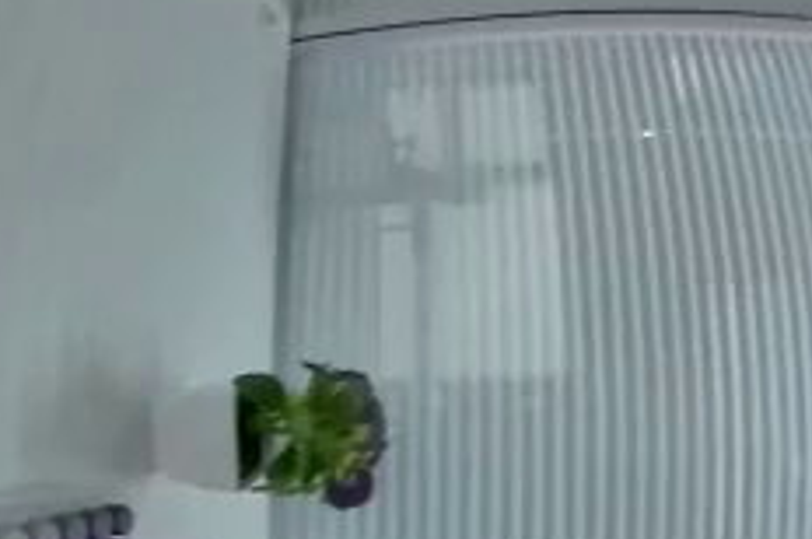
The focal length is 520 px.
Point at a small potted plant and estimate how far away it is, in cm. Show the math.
Position in the image: (313, 439)
Edge pixels: (262, 493), (280, 382)
Apparent size = √((280 - 262)² + (493 - 382)²) = 112 px
Actual size ≈ 7.1 cm
Distance = focal length · actual size / apparent size = 520 · 7.1 / 112 = 33.0 cm
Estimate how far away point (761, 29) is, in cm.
51.6
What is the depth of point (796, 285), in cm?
47.8
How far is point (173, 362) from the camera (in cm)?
38.8
